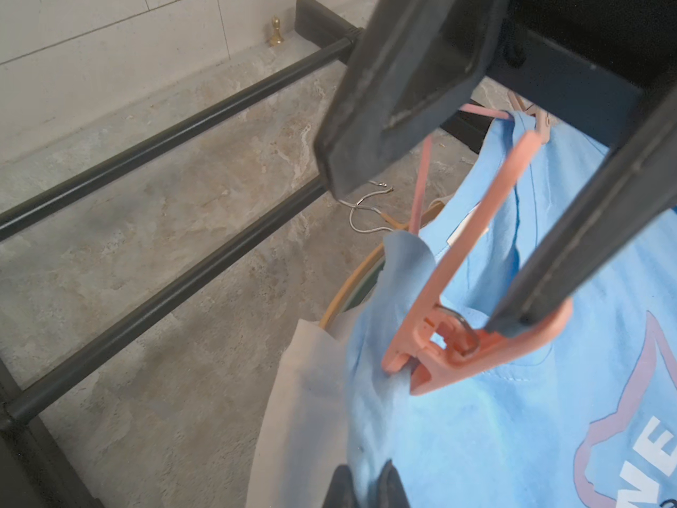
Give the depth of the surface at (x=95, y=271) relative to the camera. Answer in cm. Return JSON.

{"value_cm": 34.3}

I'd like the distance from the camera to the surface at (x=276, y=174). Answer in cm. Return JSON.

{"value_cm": 42.1}

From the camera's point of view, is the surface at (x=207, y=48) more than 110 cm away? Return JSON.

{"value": false}

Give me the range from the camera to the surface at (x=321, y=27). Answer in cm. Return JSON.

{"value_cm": 56.2}

